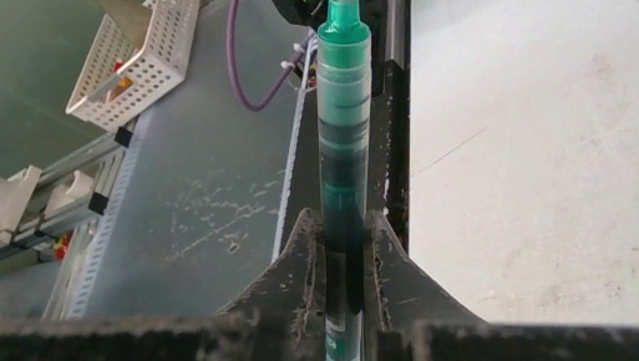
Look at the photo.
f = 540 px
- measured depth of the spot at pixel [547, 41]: 42 centimetres.
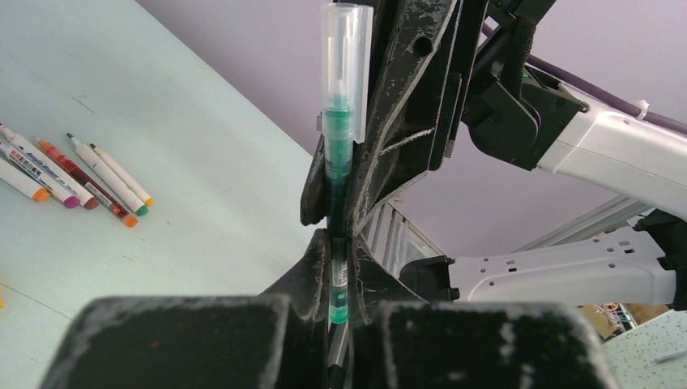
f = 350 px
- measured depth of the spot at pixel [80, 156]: 35 centimetres.
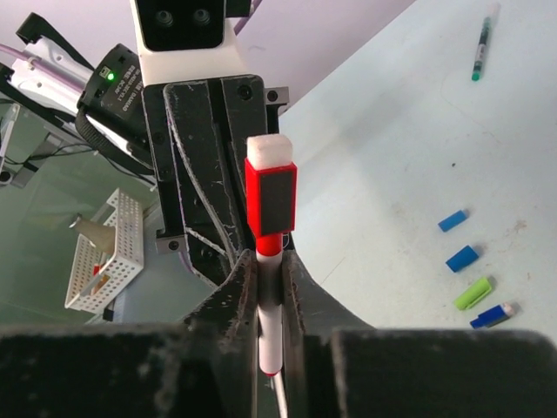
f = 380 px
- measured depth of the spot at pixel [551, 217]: 37 centimetres.
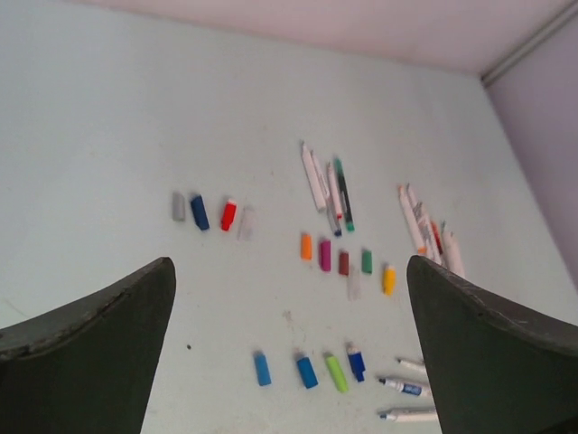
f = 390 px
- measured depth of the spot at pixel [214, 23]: 58 centimetres.
